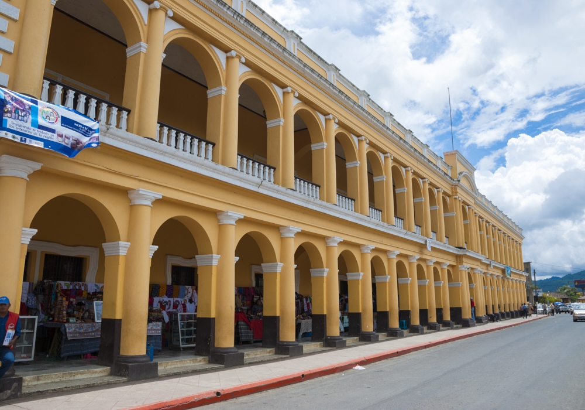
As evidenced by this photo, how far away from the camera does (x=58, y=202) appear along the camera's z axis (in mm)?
10547

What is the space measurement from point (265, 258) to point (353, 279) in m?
4.83

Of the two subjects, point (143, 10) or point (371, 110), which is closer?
point (143, 10)

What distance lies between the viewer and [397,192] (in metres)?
21.0

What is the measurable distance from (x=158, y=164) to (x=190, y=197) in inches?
43.3

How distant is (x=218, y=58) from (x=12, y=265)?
22.4ft

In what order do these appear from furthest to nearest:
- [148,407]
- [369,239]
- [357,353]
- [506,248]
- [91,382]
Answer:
[506,248] > [369,239] > [357,353] > [91,382] > [148,407]

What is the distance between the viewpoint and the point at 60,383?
7.40 metres

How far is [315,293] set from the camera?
47.6ft

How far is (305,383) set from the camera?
8891mm

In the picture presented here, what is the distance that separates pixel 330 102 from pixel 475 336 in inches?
494

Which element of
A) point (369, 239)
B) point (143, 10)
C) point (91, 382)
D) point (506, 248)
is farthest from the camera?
point (506, 248)

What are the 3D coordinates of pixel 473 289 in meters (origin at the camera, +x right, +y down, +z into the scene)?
(11.72, 5.43, 29.34)

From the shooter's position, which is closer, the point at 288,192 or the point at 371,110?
the point at 288,192

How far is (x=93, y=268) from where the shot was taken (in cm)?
1101

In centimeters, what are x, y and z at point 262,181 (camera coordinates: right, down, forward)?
(-77, -62, 1182)

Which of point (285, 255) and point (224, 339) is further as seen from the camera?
point (285, 255)

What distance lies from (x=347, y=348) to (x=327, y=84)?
337 inches

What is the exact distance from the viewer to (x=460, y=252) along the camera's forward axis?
2617cm

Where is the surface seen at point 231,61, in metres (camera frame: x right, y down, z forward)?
(-1.55, -3.67, 11.63)

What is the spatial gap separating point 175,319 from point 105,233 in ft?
13.7

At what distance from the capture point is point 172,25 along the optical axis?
10281 millimetres

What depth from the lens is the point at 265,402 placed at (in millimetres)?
7027
